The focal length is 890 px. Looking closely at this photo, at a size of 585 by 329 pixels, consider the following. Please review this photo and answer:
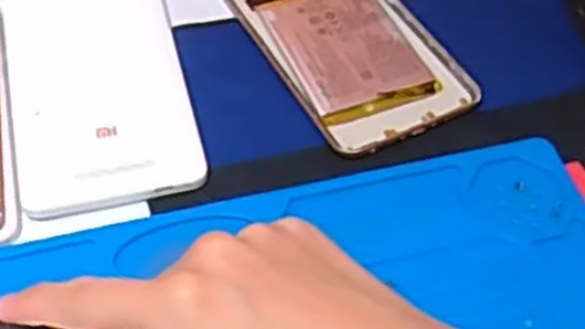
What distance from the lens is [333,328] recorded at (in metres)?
0.266

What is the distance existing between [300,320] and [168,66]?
0.173m

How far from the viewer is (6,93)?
383 millimetres

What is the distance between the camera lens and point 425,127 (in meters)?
0.385

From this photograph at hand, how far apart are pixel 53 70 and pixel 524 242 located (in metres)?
0.214

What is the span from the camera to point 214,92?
0.391 m

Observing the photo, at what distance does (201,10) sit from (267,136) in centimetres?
8.6

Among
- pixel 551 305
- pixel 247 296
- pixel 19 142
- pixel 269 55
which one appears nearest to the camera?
pixel 247 296

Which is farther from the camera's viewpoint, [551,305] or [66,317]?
[551,305]

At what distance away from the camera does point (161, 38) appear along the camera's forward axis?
1.352 feet

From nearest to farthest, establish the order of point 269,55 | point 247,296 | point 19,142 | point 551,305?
point 247,296
point 551,305
point 19,142
point 269,55

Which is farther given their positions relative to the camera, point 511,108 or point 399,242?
point 511,108

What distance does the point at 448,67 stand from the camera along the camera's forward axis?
1.326ft

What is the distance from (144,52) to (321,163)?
0.100m

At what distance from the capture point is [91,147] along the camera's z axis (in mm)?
366

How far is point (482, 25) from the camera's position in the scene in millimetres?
427

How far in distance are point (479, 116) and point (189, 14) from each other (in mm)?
146

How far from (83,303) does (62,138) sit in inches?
4.17

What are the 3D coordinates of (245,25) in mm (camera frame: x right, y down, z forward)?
(-23, -67, 423)

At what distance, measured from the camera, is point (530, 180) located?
0.367 m

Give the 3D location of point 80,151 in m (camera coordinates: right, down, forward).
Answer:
(-0.088, -0.005, 0.365)

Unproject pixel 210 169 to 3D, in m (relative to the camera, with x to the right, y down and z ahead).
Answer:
(-0.034, 0.002, 0.368)

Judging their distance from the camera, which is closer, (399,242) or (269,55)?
(399,242)
